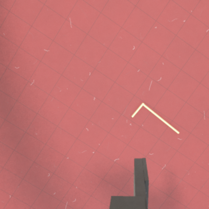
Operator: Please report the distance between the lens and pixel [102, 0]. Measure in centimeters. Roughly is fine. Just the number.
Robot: 35
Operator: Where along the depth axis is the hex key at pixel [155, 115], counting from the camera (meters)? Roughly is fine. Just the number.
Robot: 0.37
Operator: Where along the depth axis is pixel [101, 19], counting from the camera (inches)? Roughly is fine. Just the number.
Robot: 14
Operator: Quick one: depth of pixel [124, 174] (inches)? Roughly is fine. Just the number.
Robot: 16
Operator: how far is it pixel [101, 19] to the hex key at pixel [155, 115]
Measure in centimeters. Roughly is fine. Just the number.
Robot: 16
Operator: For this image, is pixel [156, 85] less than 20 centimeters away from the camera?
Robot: No
